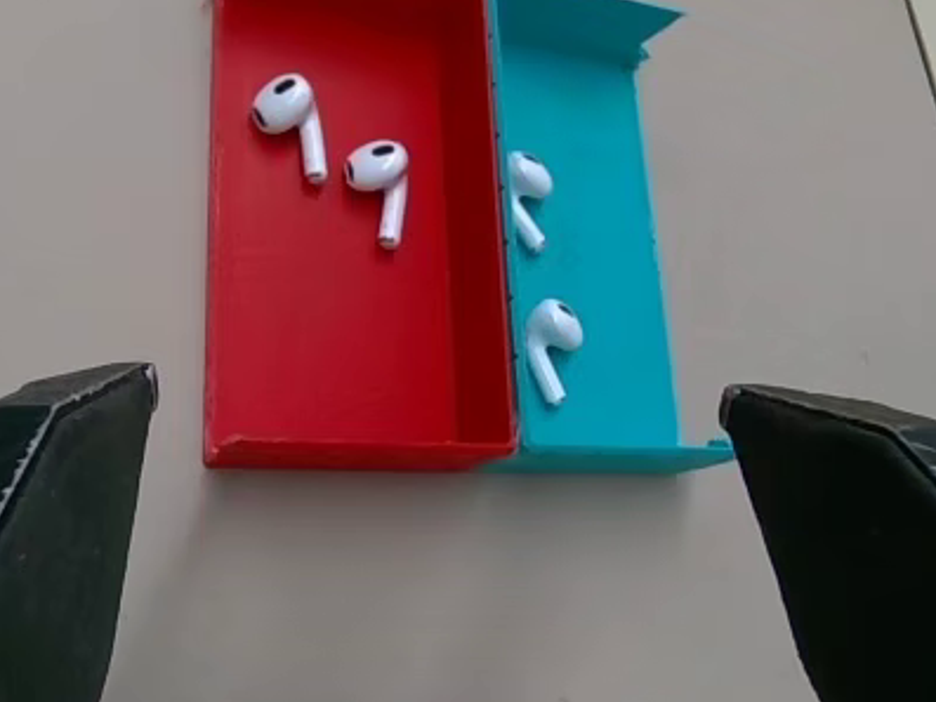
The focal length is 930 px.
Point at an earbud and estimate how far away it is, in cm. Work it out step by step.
Position in the image: (286, 100)
Edges: (265, 85), (324, 149)
Size in the image = sqrt((324 - 265)^2 + (149 - 85)^2) = 87 px
Actual size: about 2.3 cm
Distance from the camera = focal length * actual size / size in the image = 930 * 2.3 / 87 = 24.6 cm
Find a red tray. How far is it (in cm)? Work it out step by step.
Position in the image: (354, 356)
Edges: (211, 189), (498, 189)
Size in the image = 498 - 211 = 287 px
Actual size: about 7.6 cm
Distance from the camera = focal length * actual size / size in the image = 930 * 7.6 / 287 = 24.6 cm
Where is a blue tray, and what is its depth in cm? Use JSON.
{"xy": [569, 45], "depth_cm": 29.9}
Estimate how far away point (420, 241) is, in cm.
26.4
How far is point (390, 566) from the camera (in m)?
0.232
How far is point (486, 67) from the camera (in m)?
0.257
